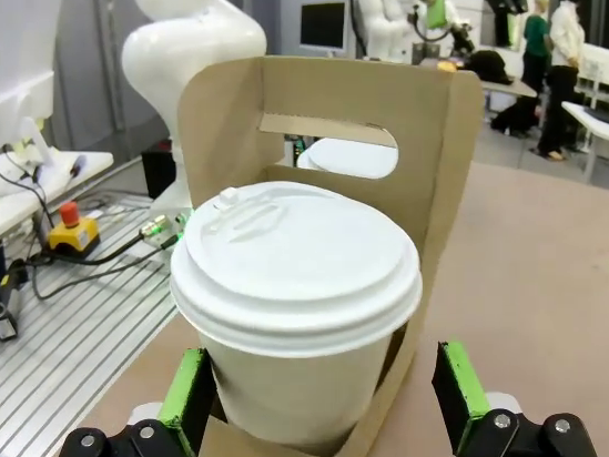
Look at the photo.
* **nearer item, the spot at [346, 382] vs the spot at [604, 436]:** The spot at [346, 382].
* **distance from camera to the spot at [382, 247]:** 0.117 m.
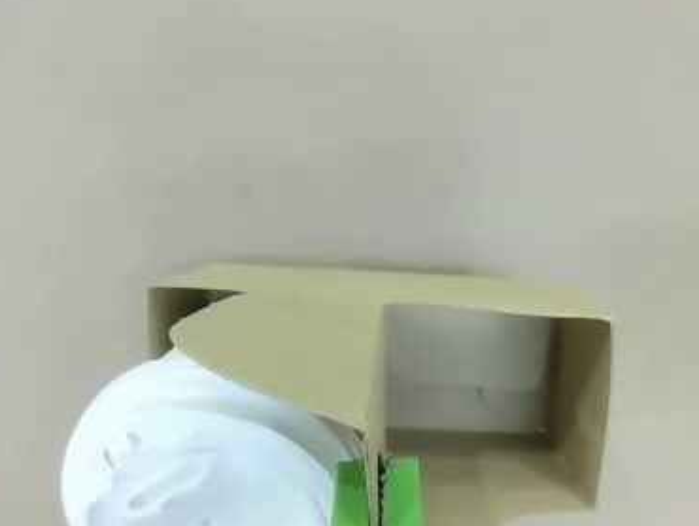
* **distance from camera to the empty well seen at [463, 373]:** 0.425 m.
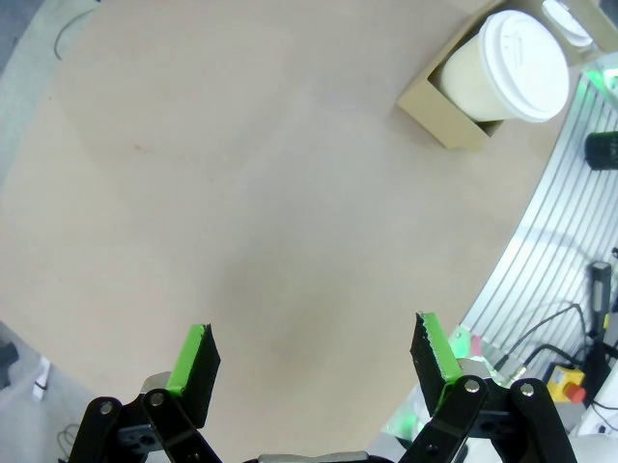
* **distance from camera to the carrier seen at [439, 105]:** 0.305 m.
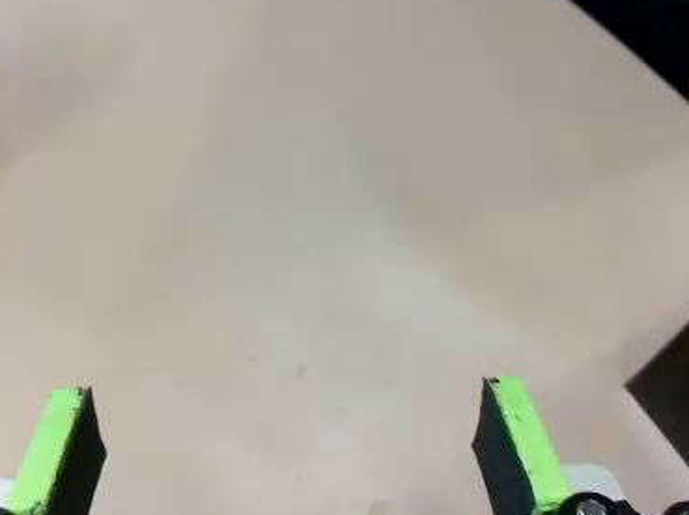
* **distance from camera to the spot at [264, 256]:** 0.370 m.
